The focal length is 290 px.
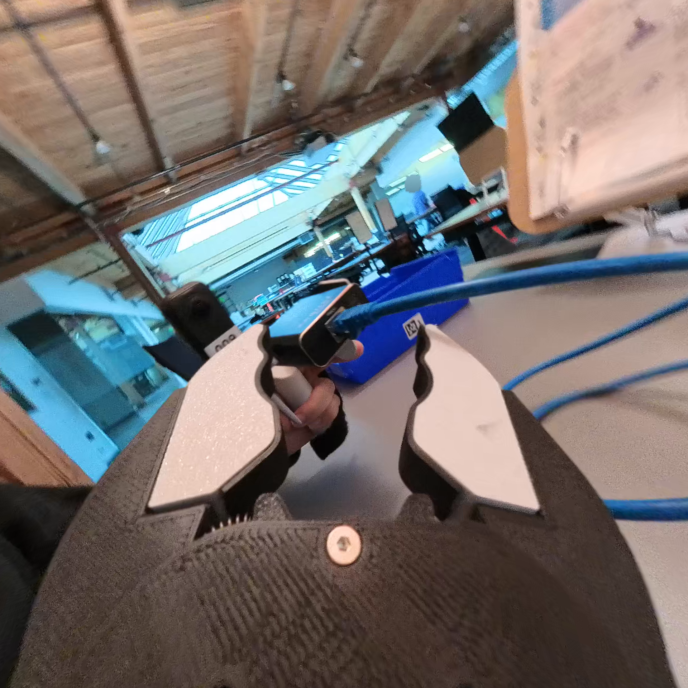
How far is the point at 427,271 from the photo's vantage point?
478 mm

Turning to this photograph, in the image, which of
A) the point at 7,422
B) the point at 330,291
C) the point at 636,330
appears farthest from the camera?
the point at 7,422

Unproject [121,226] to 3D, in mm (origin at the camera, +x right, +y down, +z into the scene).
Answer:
(-3460, -1823, 4485)

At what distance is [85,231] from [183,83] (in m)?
2.598

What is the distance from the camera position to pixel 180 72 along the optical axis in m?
3.206

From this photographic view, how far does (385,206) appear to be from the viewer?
10.425 ft

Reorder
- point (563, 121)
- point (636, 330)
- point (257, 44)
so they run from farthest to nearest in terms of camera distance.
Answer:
point (257, 44), point (563, 121), point (636, 330)

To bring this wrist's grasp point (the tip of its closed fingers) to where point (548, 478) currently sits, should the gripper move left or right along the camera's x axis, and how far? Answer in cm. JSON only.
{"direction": "right", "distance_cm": 4.6}

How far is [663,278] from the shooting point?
30.9cm

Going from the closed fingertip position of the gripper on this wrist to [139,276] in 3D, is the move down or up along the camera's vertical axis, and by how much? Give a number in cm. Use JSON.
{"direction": "up", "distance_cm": 105.8}

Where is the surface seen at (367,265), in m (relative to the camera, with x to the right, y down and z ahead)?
(0.310, -1.019, 3.756)

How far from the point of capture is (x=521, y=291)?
0.463 meters

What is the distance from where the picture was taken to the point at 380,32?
435.1 centimetres

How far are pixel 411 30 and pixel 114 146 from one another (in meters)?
4.783

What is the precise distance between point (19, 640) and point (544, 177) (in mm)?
616

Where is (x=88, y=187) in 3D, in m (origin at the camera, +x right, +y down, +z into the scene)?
(-3.600, -2.202, 4.064)

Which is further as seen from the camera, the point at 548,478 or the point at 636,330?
the point at 636,330

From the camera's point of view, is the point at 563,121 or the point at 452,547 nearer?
the point at 452,547

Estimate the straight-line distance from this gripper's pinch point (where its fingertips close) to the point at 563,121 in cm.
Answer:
42.1

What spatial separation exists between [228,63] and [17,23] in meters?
1.998

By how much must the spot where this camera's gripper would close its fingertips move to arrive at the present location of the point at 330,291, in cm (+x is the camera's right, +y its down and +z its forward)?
(-0.9, -2.6, 4.4)

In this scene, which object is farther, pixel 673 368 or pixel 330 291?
pixel 673 368

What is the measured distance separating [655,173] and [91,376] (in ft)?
20.398

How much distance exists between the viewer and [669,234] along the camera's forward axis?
380mm

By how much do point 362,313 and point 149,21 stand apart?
411.2 cm

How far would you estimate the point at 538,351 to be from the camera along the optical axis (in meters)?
0.309

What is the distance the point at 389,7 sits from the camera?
397.8 centimetres
